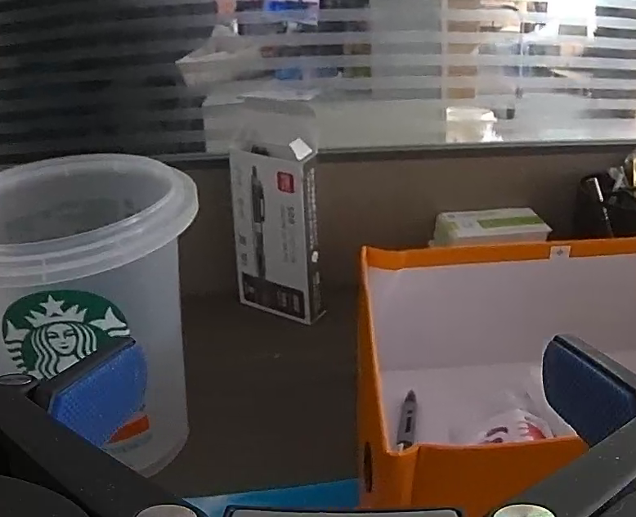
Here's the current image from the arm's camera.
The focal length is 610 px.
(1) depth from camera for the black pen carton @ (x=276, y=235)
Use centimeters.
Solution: 49.7 cm
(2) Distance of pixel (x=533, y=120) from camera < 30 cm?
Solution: no
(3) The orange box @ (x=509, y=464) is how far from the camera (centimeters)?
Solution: 23.9 cm
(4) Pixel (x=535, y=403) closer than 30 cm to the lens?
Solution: no
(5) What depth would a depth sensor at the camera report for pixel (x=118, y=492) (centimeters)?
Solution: 6.8 cm
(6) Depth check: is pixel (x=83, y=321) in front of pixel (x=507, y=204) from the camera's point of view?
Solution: yes
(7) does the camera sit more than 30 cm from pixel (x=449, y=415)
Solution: yes
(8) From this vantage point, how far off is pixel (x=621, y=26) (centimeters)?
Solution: 49.7 cm
